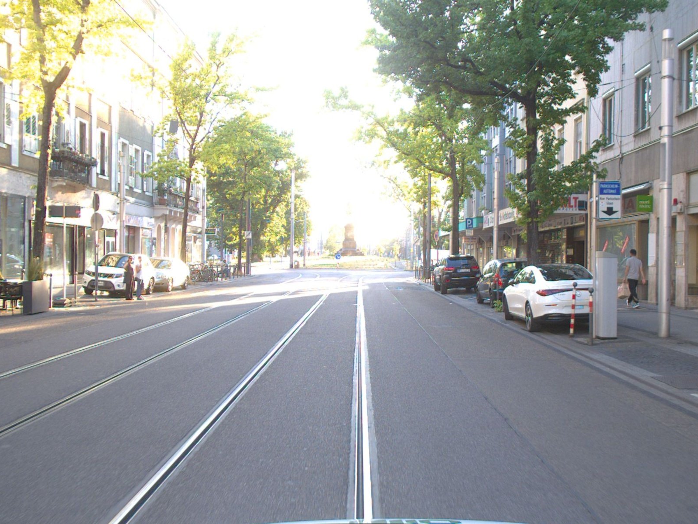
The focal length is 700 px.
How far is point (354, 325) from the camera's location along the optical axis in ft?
53.5

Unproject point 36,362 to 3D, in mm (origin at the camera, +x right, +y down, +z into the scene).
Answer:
(-4539, 1383, 10368)

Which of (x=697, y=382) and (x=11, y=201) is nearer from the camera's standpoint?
(x=697, y=382)

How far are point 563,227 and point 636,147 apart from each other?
8.63 m

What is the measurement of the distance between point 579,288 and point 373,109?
82.3ft

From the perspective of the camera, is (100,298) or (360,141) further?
(360,141)

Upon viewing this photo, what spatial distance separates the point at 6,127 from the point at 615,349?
79.3ft

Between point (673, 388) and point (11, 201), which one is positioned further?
point (11, 201)

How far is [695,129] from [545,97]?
443 centimetres

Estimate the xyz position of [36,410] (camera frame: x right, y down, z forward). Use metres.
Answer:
(-3.13, 1.41, 7.16)

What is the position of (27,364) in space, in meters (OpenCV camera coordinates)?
(-4.48, 1.36, 9.94)

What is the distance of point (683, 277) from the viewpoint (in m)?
20.2

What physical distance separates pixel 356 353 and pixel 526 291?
21.5ft

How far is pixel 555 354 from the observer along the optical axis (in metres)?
11.9

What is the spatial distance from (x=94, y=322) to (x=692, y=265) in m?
17.1

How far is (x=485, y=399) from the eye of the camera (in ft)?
25.9

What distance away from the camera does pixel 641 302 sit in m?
20.8

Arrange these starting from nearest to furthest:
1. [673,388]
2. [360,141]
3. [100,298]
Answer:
[673,388], [100,298], [360,141]

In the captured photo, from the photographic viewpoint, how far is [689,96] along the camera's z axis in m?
20.6

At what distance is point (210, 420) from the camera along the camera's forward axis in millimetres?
6869

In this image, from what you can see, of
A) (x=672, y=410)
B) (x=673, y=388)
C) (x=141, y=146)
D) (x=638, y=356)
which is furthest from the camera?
(x=141, y=146)

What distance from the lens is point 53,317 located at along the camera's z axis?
18.3 m

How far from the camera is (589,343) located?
1368cm
